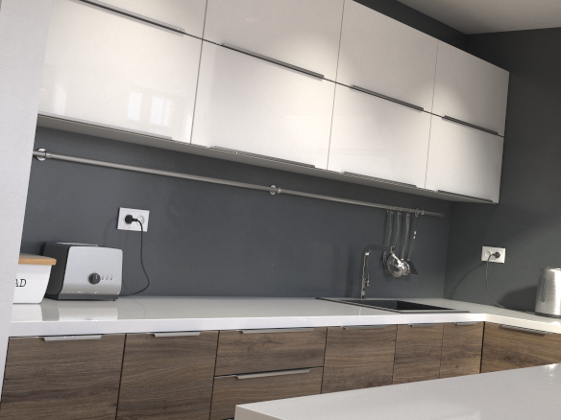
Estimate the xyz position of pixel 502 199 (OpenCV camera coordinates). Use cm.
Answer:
(131, -6, 500)

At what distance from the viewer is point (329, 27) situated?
12.2 feet

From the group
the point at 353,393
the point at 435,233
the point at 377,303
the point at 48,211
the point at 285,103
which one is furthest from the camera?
the point at 435,233

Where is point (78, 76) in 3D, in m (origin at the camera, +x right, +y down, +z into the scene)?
(-0.66, -0.44, 2.78)

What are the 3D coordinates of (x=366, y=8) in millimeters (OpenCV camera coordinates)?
(402, -945, 3923)

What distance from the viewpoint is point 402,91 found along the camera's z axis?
13.8ft

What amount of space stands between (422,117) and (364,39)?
0.62 m

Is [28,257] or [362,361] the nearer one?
[28,257]

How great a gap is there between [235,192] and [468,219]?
189cm

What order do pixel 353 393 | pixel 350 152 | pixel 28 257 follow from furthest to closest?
pixel 350 152
pixel 28 257
pixel 353 393

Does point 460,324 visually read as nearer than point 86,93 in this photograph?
No

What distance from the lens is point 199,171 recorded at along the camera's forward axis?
3638 millimetres

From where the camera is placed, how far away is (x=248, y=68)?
336 cm

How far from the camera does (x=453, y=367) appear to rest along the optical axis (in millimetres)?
4160

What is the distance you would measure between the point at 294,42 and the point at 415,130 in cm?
101

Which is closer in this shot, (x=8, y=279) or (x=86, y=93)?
(x=8, y=279)

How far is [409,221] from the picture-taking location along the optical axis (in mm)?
4889

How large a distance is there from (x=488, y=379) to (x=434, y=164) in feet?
7.85

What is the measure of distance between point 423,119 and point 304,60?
3.22ft

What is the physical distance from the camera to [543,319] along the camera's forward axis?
14.2ft

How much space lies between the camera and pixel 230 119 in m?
3.31

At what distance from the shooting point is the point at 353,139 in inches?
154

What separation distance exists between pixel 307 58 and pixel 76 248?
1309 millimetres
